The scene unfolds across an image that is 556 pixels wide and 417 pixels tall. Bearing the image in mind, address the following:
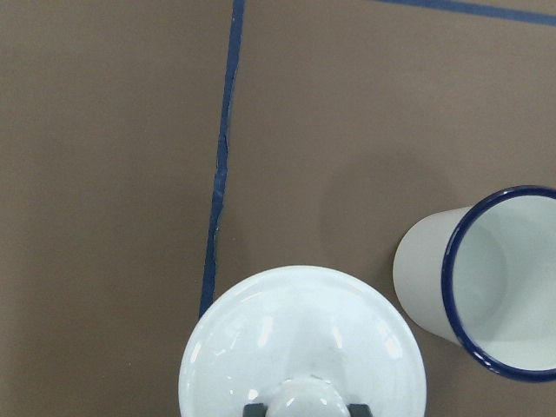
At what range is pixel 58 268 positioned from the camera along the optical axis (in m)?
0.302

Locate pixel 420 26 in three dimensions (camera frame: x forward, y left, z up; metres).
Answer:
(0.341, -0.120, 0.156)

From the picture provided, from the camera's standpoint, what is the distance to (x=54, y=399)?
0.295 meters

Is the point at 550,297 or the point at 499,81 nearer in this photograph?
the point at 550,297

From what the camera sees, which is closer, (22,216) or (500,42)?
(22,216)

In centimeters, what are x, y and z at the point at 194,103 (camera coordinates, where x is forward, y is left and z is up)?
(32.1, 6.7, 8.5)

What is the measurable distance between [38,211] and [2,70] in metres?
0.114

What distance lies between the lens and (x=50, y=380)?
296 millimetres

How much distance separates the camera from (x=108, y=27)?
0.321 m

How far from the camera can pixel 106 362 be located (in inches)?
11.79

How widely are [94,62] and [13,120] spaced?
76mm

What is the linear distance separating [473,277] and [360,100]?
169 millimetres

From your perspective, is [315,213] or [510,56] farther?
[510,56]

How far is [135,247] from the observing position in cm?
30.8

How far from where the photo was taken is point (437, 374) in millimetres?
318

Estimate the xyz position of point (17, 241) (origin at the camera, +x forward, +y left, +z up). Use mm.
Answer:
(301, 195, -24)

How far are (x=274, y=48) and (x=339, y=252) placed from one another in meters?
0.174

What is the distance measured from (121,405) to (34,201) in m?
0.166

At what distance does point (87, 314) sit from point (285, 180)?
18.1cm

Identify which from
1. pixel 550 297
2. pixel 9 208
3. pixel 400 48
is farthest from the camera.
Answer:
pixel 400 48

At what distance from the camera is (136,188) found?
1.023ft

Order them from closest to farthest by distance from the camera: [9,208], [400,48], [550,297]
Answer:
[550,297] < [9,208] < [400,48]

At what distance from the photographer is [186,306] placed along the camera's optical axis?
1.007 feet
